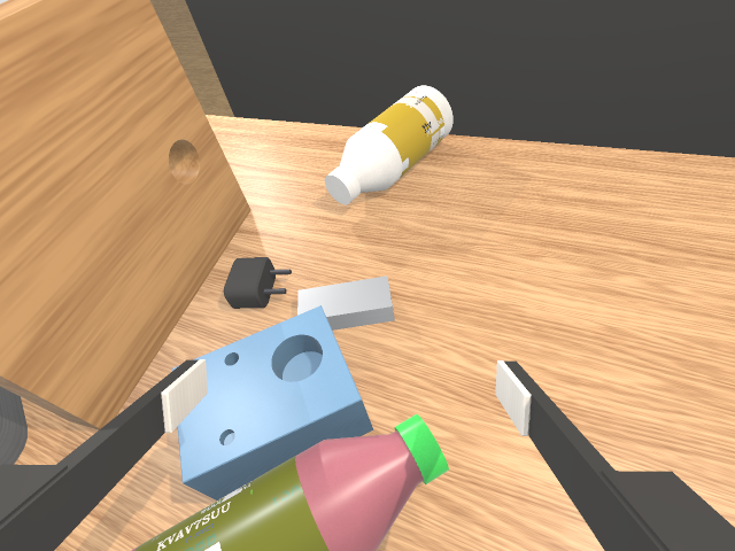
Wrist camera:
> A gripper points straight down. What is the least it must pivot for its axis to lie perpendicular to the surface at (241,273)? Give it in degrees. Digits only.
0
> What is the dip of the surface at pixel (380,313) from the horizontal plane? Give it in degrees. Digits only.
88
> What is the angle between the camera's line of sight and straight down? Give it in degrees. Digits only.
41
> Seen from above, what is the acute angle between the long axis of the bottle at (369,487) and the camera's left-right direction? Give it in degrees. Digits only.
27
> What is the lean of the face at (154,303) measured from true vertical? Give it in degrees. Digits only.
0
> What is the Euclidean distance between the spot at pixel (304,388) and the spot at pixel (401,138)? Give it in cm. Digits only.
23.3
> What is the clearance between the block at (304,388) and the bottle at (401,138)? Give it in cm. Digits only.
12.4
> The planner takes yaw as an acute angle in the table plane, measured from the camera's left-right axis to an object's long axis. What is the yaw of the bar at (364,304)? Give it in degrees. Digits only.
5
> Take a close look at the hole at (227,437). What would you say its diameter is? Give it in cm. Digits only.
0.8
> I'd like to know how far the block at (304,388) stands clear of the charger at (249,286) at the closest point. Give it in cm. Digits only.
5.0
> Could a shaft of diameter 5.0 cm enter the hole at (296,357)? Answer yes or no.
No
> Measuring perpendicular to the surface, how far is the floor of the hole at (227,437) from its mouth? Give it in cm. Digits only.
0.5
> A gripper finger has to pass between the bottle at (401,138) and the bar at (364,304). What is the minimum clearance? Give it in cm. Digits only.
8.5
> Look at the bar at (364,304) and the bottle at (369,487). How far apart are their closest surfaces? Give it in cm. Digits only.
8.0
